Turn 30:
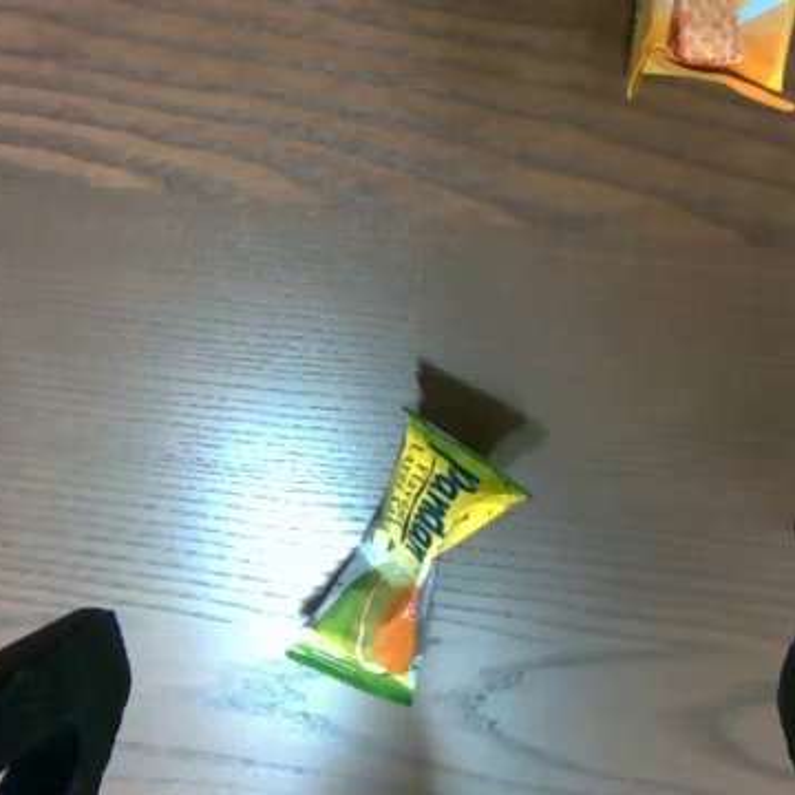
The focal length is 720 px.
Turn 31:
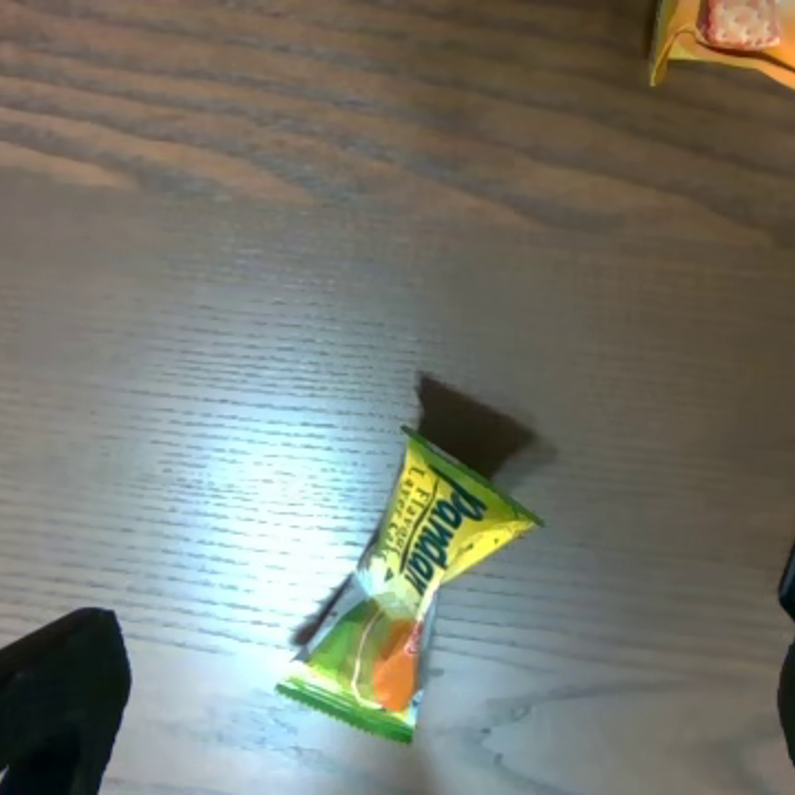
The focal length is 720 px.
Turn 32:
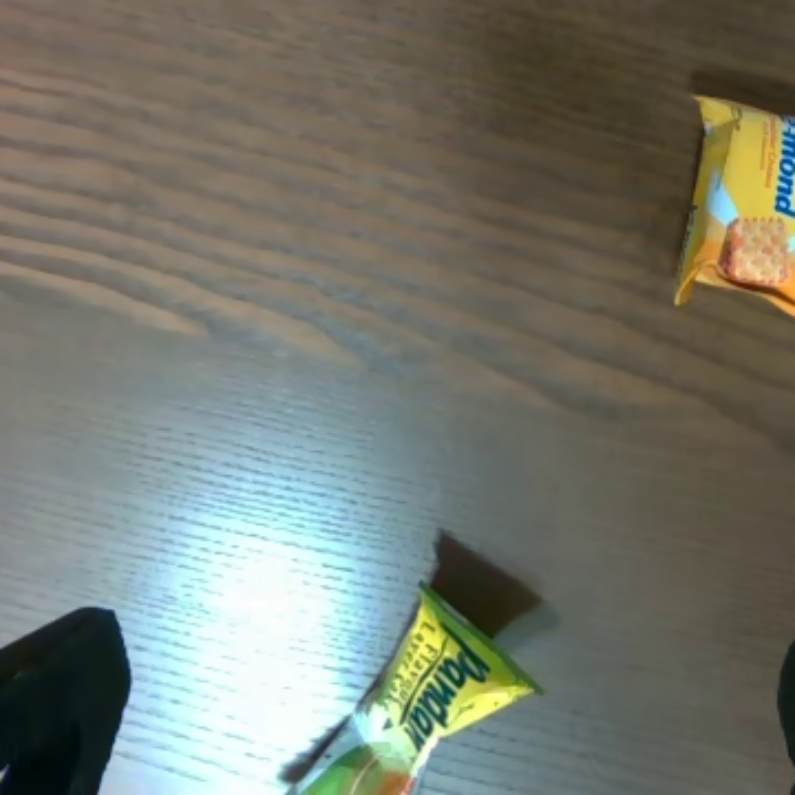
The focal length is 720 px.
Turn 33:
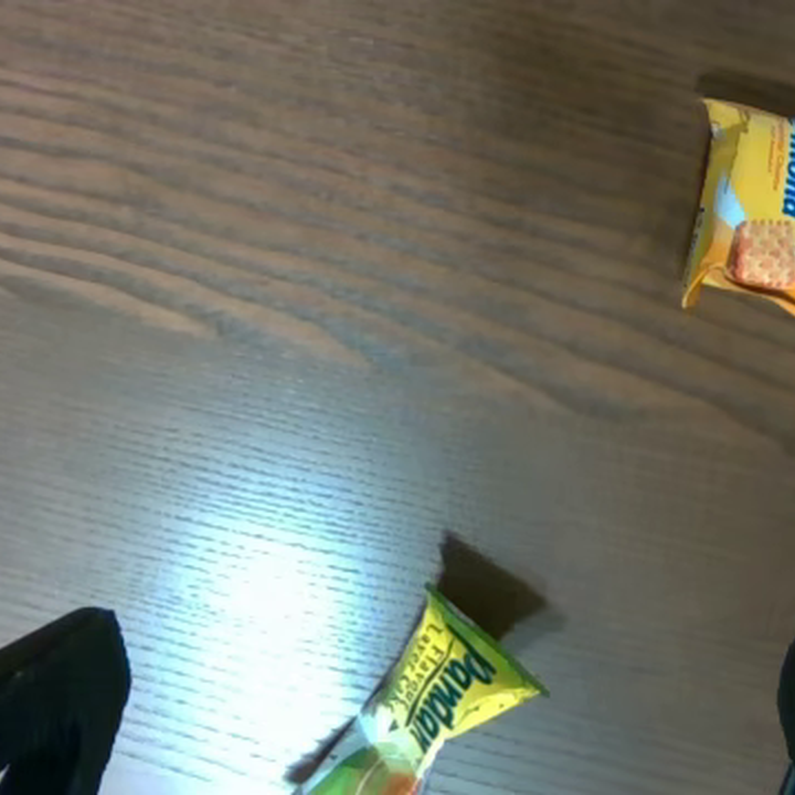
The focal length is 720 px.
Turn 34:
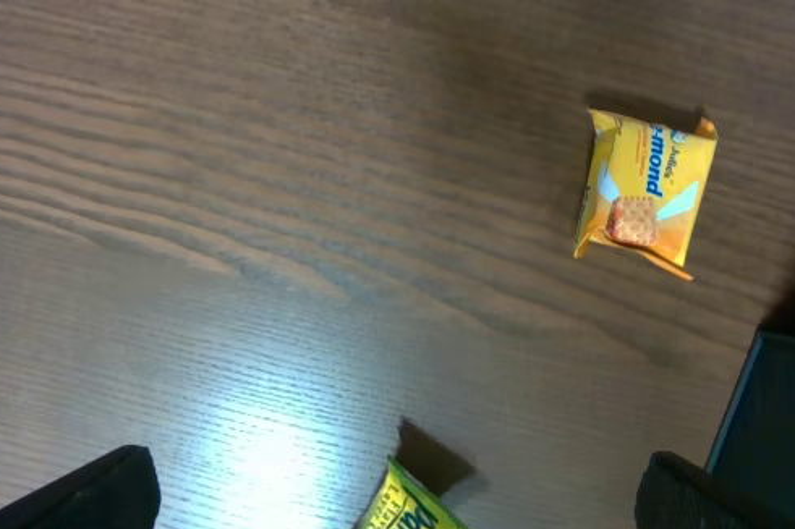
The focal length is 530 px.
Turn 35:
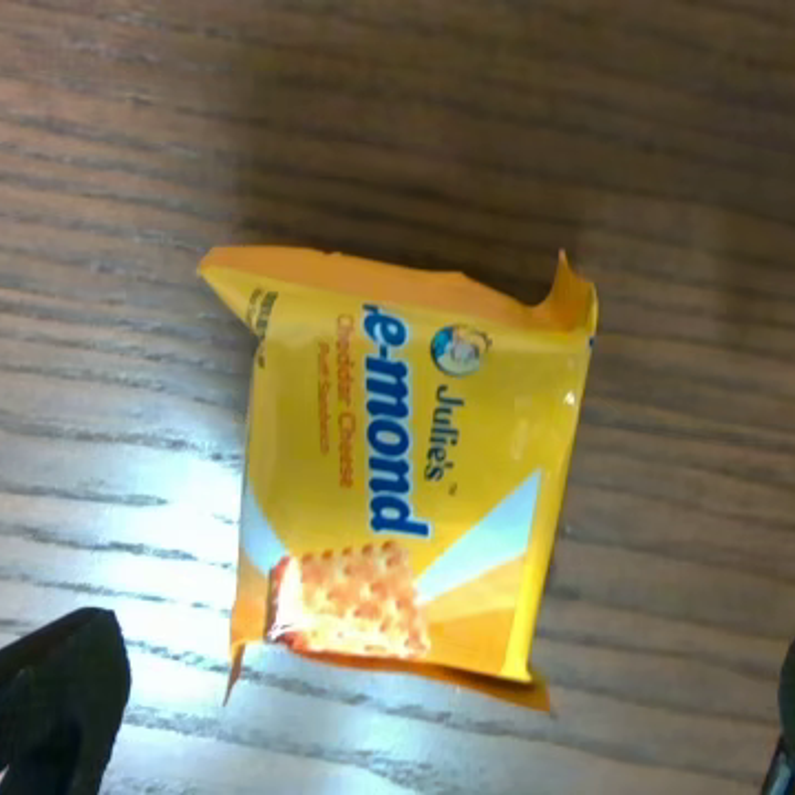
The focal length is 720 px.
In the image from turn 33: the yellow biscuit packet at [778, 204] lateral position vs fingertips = 4in right.
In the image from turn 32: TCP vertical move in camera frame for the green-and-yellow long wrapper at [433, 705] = Down.
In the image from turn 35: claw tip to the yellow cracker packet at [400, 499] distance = 1in.
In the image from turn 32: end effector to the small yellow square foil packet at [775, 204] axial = 7in.
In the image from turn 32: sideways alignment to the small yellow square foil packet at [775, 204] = 4in right.
